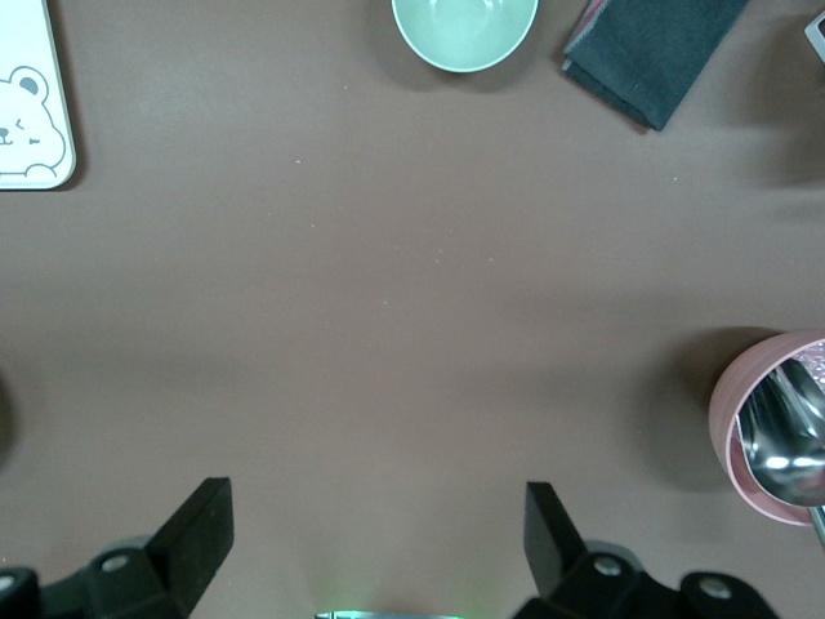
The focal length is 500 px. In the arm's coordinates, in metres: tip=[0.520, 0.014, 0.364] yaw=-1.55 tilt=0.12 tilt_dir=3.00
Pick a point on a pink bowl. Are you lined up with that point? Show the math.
Pink bowl: at (761, 360)
Spot straight below the gripper: (408, 286)
Error right in the image ~ 0.326 m
Error up in the image ~ -0.056 m
Image right, in the arm's axes = (cos(yaw), sin(yaw)) = (cos(-1.55), sin(-1.55)) = (0.021, -1.000)
Image up, in the arm's axes = (-sin(yaw), cos(yaw)) = (1.000, 0.021)
Move = error right * image right + error up * image up = 0.326 * (0.021, -1.000) + (-0.056) * (1.000, 0.021) = (-0.049, -0.327) m
New position = tip + move = (0.520, 0.014) + (-0.049, -0.327) = (0.471, -0.313) m
Distance to move = sqrt((-0.049)**2 + (-0.327)**2) = 0.331 m
Lined up (within 0.02 m)? 0.331 >= 0.02, so no
